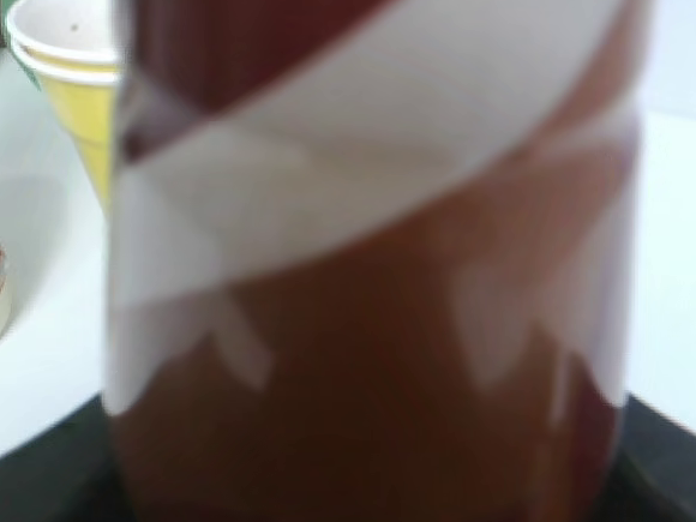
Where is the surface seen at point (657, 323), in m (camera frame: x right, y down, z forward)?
(0.111, 0.022, 0.211)

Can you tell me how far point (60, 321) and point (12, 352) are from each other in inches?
0.65

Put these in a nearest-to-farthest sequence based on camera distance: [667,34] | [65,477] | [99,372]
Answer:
[65,477] < [99,372] < [667,34]

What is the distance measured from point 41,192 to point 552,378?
0.754 ft

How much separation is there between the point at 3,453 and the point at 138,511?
4.75 inches

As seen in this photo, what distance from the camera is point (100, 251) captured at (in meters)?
0.23

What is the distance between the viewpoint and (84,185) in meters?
0.26

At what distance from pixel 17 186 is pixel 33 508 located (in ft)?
0.74

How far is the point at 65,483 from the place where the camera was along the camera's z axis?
2.67 inches

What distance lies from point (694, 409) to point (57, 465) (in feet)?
0.61

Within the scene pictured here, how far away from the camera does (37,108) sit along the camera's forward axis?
11.64 inches

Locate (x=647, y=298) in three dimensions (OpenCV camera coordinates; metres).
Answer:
(0.112, 0.014, 0.219)

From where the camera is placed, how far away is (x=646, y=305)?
21.7 cm

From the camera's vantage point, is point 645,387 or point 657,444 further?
point 645,387

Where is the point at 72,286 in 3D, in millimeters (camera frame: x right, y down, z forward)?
(-98, 9, 215)

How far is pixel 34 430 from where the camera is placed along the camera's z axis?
0.18 metres

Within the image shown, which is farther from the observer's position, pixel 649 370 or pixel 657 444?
pixel 649 370

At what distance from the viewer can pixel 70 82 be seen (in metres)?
0.17

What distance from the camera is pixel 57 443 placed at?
0.08 metres

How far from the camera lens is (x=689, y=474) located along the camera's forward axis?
66mm

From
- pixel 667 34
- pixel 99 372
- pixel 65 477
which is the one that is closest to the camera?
pixel 65 477

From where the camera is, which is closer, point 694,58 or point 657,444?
point 657,444
